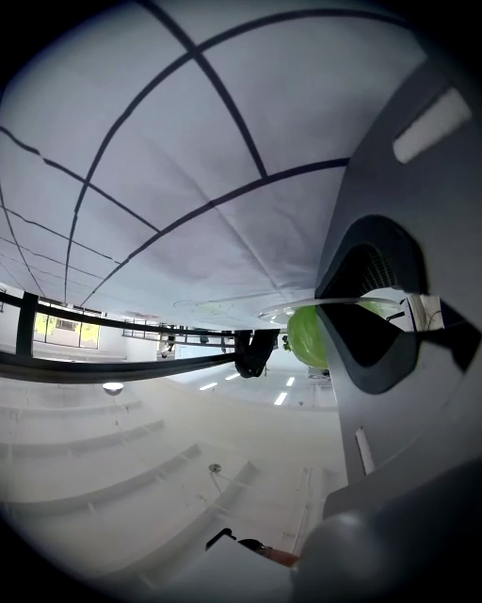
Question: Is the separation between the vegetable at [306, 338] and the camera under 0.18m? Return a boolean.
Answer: true

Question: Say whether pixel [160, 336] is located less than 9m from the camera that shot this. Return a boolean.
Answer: true

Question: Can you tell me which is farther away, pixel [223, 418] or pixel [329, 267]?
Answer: pixel [223, 418]

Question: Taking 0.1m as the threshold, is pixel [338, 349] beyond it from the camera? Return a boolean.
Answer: false

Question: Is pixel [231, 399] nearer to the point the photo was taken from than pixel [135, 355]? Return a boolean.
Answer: true

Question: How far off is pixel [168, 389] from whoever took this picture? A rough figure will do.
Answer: 3.2m

